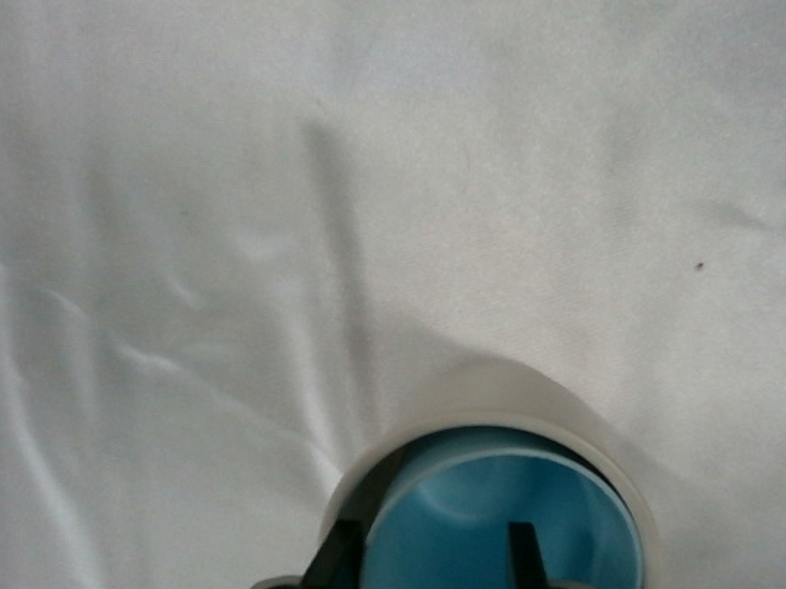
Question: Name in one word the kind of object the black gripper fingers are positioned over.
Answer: Cup

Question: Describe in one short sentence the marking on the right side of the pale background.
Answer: There is a small dark speck on it.

Question: I need to know whether the blue cup at pixel column 478, row 582 is less than 2 cm from the hand's fingertips. Format: JSON
Answer: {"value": false}

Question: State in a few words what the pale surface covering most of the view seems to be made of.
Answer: Smooth, shiny fabric

